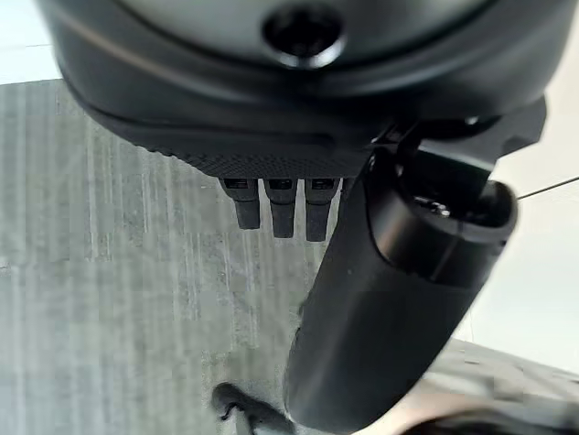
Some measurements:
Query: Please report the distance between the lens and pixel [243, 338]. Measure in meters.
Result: Approximately 0.562 meters.
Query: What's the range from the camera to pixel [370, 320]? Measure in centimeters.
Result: Around 6.7 centimeters.
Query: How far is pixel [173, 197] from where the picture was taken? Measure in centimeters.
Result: Close to 59.6 centimeters.
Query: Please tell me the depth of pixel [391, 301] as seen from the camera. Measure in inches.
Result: It's roughly 2.5 inches from the lens.
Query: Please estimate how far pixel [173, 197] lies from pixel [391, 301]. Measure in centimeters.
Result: Estimated: 60.0 centimeters.
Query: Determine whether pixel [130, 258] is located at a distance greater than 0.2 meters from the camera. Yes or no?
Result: Yes.
